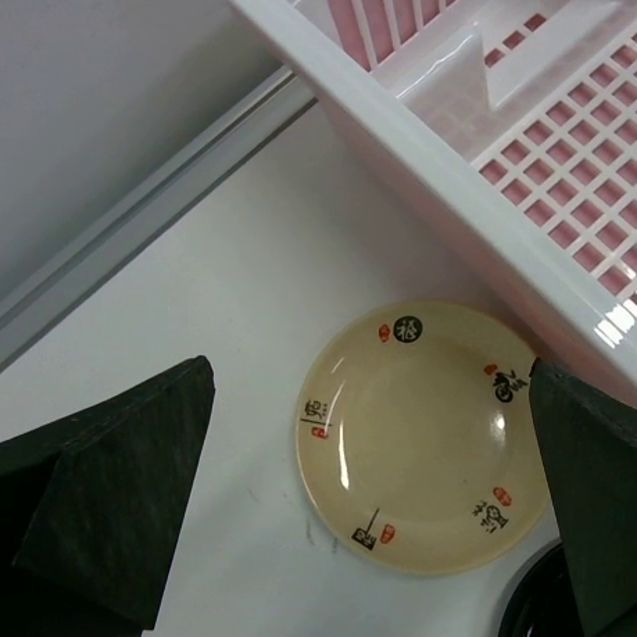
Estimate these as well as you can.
For alignment with the tan plate @ (419, 458), the direction of travel is right.
In the pointing direction, the distance still to close between the jaws and the tan plate @ (419, 458) is 0.053 m.
